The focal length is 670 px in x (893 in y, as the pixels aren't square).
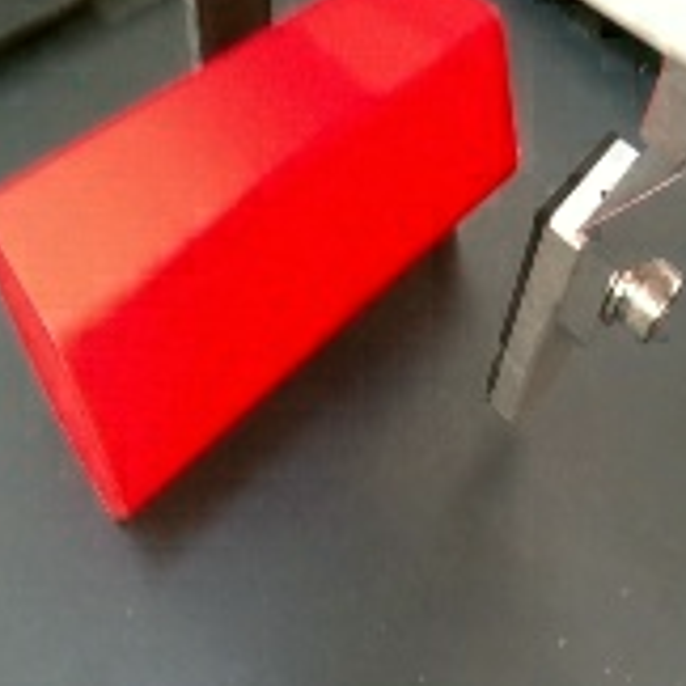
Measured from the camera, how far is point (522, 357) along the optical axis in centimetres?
12.2

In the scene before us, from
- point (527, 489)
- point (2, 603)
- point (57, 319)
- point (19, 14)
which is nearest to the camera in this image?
point (57, 319)

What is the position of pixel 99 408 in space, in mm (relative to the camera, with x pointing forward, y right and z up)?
(98, -37, -7)

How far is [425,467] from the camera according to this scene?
140 millimetres

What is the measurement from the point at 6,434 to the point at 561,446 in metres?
0.118

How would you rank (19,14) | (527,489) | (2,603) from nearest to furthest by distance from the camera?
1. (2,603)
2. (527,489)
3. (19,14)

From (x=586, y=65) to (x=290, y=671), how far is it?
16.7 centimetres

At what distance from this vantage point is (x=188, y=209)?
0.346 ft

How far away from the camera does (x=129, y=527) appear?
0.128 m

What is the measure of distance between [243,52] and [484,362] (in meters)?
0.074

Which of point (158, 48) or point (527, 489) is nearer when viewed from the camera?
point (527, 489)

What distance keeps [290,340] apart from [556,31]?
14.8cm

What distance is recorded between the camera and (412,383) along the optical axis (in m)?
0.149

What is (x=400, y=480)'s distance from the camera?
5.43 inches

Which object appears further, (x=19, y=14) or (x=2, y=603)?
(x=19, y=14)

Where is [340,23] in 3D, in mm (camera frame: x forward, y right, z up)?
(132, 0, 48)

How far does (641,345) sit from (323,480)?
8.1cm

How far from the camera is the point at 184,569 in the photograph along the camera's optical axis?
0.410 feet

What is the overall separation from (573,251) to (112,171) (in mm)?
74

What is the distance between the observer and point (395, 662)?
121mm

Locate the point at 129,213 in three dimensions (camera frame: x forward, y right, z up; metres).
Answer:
(0.104, -0.034, 0.015)

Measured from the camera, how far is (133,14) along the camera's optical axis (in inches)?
7.99

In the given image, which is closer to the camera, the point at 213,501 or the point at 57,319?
the point at 57,319
